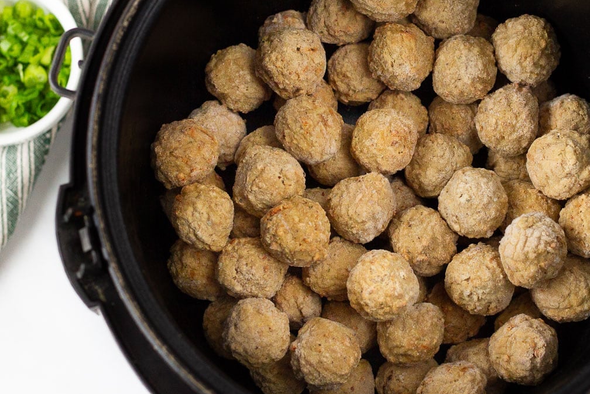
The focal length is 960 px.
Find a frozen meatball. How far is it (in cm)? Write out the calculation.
Position in the image: (532, 249)
Opposite edges: (521, 285), (544, 213)
Span in the image = sqrt((544 - 521)^2 + (285 - 213)^2) = 76 px
True span ≈ 2.8 cm
Depth = focal length * true span / span in the image = 960 * 2.8 / 76 = 35.4 cm
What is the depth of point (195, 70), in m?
0.391
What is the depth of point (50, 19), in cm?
40.5
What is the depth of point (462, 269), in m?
0.363
